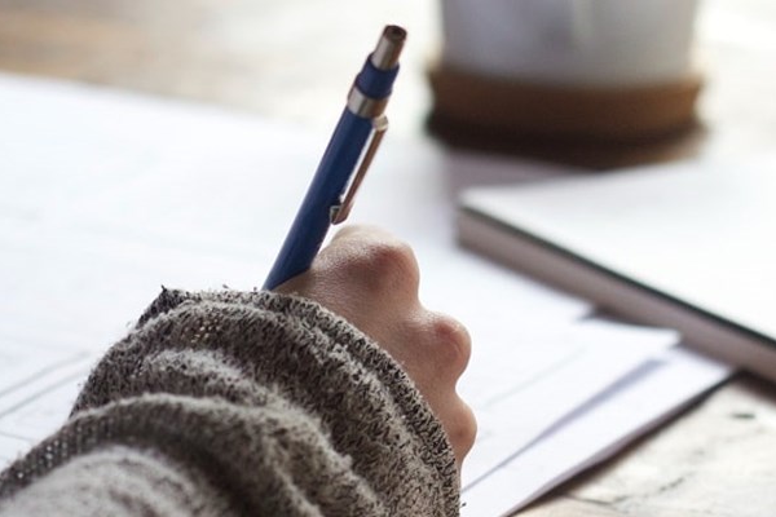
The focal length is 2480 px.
Question: I'm curious how long the pen clip is.
Answer: 3.5 centimetres

Question: From the pen clip located at (358,172), how far is the pen located at (342,159)?
Answer: 0.9 centimetres

